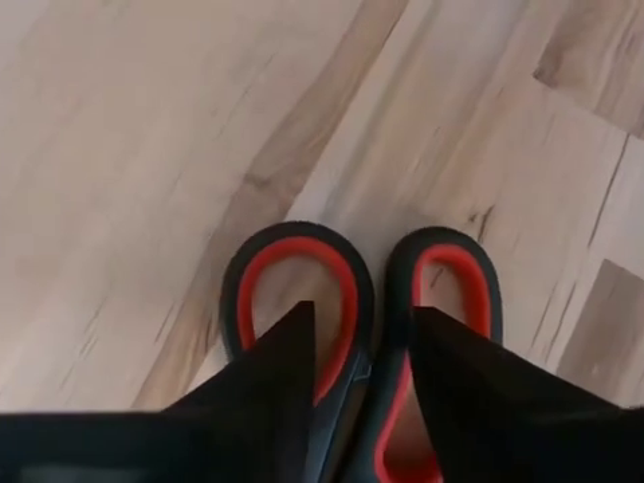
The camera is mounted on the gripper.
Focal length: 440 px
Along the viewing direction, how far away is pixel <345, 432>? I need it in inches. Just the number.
4.3
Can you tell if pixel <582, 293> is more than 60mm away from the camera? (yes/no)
yes
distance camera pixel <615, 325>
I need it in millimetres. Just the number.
120
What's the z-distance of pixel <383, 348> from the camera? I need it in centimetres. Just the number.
11.2
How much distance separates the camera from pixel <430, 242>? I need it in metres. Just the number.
0.113
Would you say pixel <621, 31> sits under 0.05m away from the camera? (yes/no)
no
